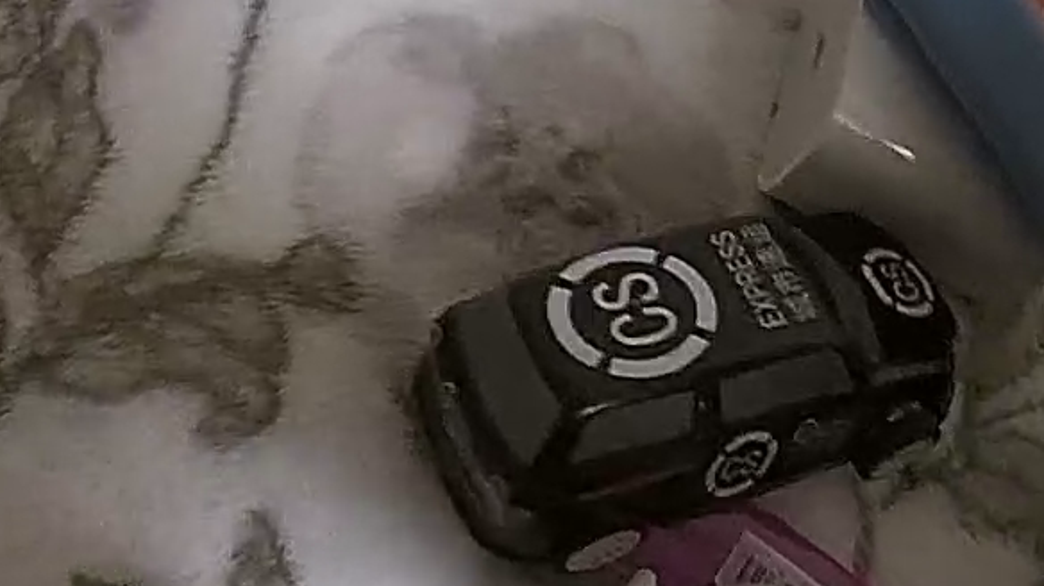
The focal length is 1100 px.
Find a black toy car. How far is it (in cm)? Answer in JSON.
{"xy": [621, 392], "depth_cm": 11.4}
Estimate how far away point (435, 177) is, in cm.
15.0
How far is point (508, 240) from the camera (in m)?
0.149
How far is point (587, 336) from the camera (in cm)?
11.7
